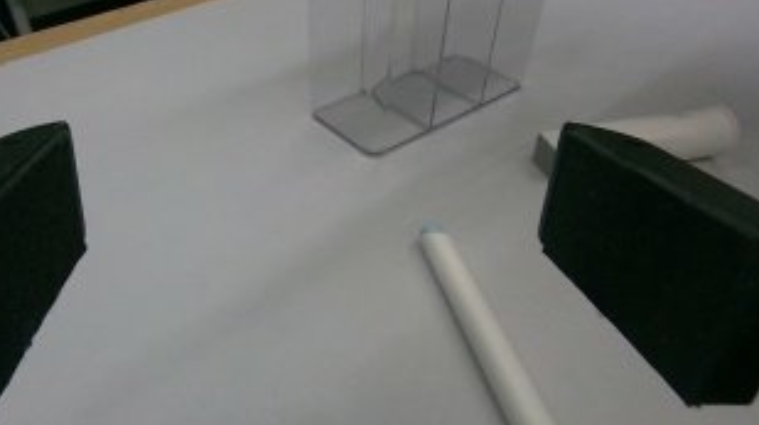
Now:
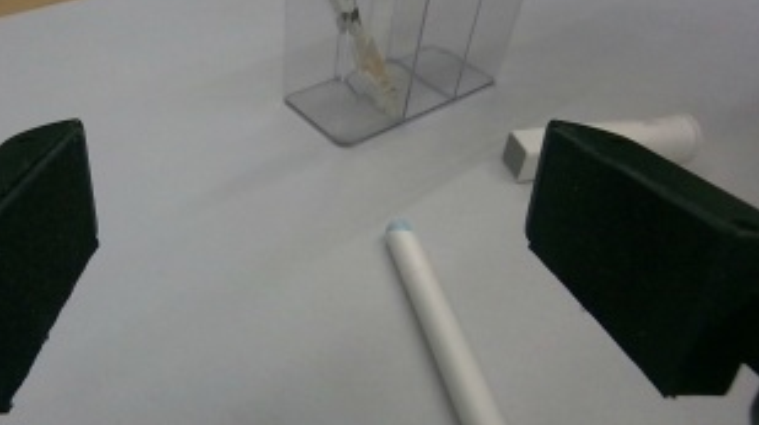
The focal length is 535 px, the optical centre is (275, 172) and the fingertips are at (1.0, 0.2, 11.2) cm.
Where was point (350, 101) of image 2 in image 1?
[377, 113]
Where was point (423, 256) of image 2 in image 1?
[459, 258]
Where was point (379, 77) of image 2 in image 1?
[404, 88]
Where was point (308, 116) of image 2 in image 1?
[337, 129]
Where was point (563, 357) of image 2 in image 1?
[608, 362]
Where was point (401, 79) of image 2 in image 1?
[426, 89]
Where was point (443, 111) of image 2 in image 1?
[470, 118]
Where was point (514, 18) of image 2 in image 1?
[536, 22]
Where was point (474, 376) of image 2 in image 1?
[519, 376]
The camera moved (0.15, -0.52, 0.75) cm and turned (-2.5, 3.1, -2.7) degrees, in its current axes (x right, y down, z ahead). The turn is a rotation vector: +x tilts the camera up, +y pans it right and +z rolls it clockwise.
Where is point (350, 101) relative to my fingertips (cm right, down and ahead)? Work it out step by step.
Same point in image 1: (377, 113)
Lens distortion: small
With the camera's turn undone = (377, 113) rotated by (2.5, -3.1, 2.7) degrees = (351, 94)
Parallax in y = 94 - 101 = -7 px, too small to triangulate
Depth ≈ 27.1 cm
Right of the camera = (x - centre x) * depth / focal length = (350 - 275) * 27.1 / 535 = 3.8 cm
Down from the camera = (y - centre y) * depth / focal length = (101 - 172) * 27.1 / 535 = -3.6 cm
Offset = (right, down, depth) - fingertips = (3.8, -3.6, 27.1) - (1.0, 0.2, 11.2) = (2.8, -3.8, 15.9) cm
Between the fingers? no
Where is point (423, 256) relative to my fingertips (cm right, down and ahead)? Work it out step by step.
Same point in image 1: (459, 258)
Lens distortion: small
With the camera's turn undone = (459, 258) rotated by (2.5, -3.1, 2.7) degrees = (423, 241)
Parallax in y = 241 - 256 = -15 px
Pixels from centre = 241 - 172 = 69 px
Depth = (focal length * move down - pixels from centre * move ahead) / parallax = (535 * (-0.52) - 69 * 0.75) / (-15) = (-278.2 - 51.75) / (-15) = -329.95 / (-15) = 22.0 cm
Right of the camera = (x - centre x) * depth / focal length = (423 - 275) * 22.0 / 535 = 6.1 cm
Down from the camera = (y - centre y) * depth / focal length = (256 - 172) * 22.0 / 535 = 3.5 cm
Offset = (right, down, depth) - fingertips = (6.1, 3.5, 22.0) - (1.0, 0.2, 11.2) = (5.1, 3.3, 10.8) cm
Between the fingers? no
